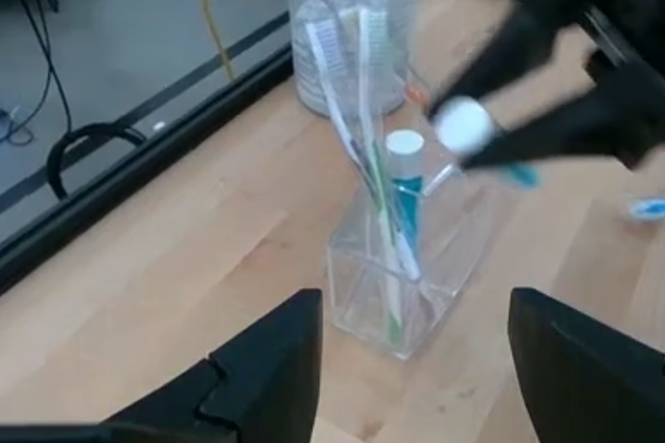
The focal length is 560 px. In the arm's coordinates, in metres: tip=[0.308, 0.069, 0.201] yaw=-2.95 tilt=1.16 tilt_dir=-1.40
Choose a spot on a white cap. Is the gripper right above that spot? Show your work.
White cap: at (466, 127)
Spot straight below the gripper: below the picture
Gap right in the picture ≈ 0.034 m
Gap up in the picture ≈ 0.122 m
Picture right, in the arm's axes = (cos(yaw), sin(yaw)) = (cos(-2.95), sin(-2.95)) = (-0.982, -0.190)
Picture up, in the arm's axes = (-sin(yaw), cos(yaw)) = (0.190, -0.982)
Move = gap right * picture right + gap up * picture up = 0.034 * (-0.982, -0.190) + 0.122 * (0.190, -0.982) = (-0.010, -0.126) m
Goal = tip + move = (0.308, 0.069) + (-0.010, -0.126) = (0.298, -0.057) m
Distance to move = sqrt((-0.010)^2 + (-0.126)^2) = 0.126 m
Lined up (within 0.02 m)? 0.126 >= 0.02, so no
